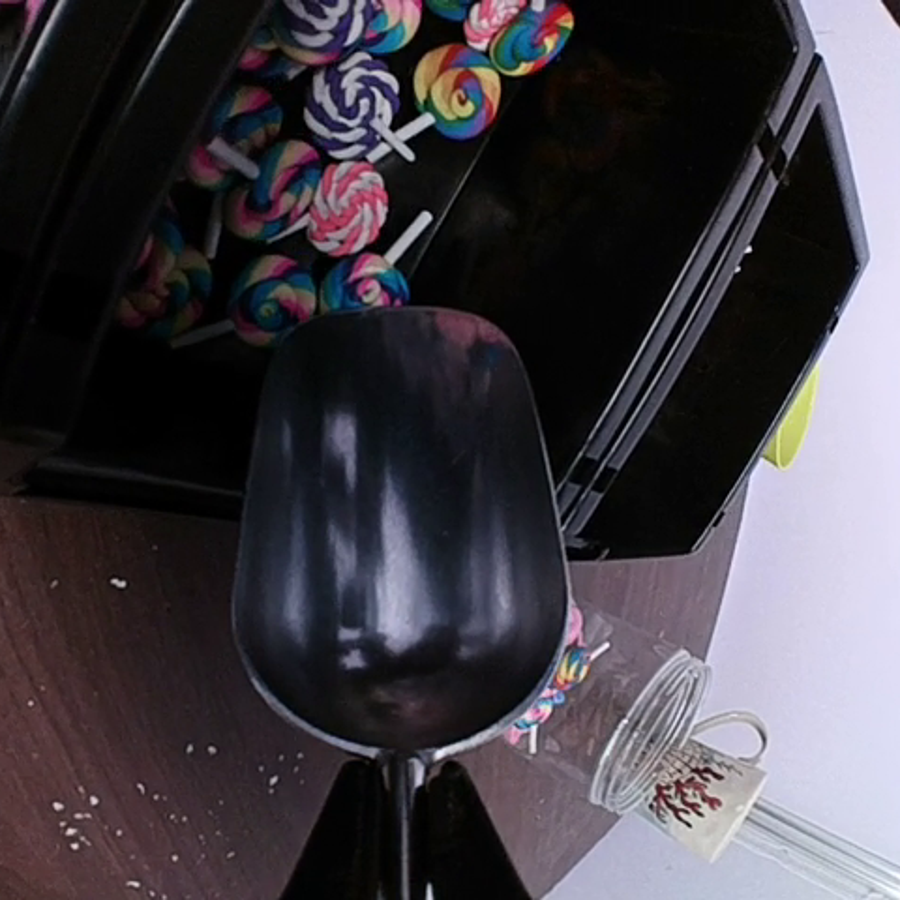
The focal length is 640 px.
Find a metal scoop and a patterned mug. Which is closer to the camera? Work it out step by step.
Metal scoop: at (404, 580), depth ≈ 9.3 cm
Patterned mug: at (704, 795), depth ≈ 42.2 cm
Compare the depths: 9.3 < 42.2
Closer: metal scoop
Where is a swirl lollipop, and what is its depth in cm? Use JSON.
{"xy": [353, 102], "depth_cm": 13.4}
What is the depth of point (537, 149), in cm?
15.4
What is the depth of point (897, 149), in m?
0.36
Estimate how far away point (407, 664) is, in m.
0.09
